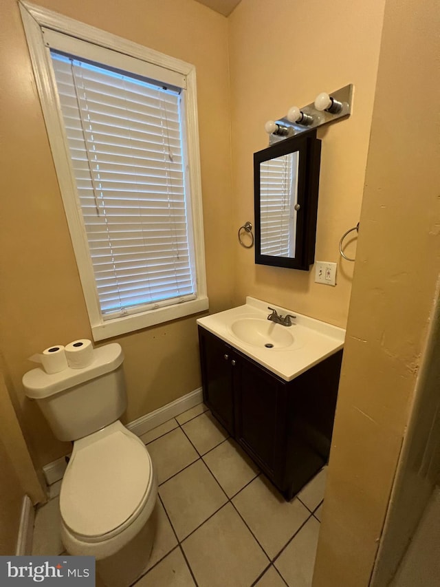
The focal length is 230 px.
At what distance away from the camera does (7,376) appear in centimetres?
112

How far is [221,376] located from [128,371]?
0.61 m

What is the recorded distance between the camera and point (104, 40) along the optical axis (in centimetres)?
110

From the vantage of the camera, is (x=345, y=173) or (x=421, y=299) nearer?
(x=421, y=299)

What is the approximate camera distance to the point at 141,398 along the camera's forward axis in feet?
5.29

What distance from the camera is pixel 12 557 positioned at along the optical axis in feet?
2.82

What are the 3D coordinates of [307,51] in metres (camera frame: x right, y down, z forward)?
(0.41, -1.14, 1.09)

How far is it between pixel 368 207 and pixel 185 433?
1.74 metres

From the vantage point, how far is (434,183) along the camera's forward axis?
0.37 meters

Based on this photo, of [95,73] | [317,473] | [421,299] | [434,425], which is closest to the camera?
[421,299]

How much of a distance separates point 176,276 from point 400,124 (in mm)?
1372

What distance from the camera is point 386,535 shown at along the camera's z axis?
0.56m

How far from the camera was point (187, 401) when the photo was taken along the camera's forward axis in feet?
5.99

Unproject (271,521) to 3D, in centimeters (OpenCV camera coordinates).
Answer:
(26, 113, 115)

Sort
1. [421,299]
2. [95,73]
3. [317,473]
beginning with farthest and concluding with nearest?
1. [317,473]
2. [95,73]
3. [421,299]

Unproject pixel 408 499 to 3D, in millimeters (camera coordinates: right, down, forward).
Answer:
(483, 526, 594)

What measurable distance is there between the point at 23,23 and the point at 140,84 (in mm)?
490

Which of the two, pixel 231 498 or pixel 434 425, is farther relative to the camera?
pixel 231 498

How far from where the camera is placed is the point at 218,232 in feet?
5.57

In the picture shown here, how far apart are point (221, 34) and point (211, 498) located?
2726 mm

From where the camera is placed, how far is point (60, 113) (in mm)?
1069

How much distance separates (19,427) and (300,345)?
1414 mm
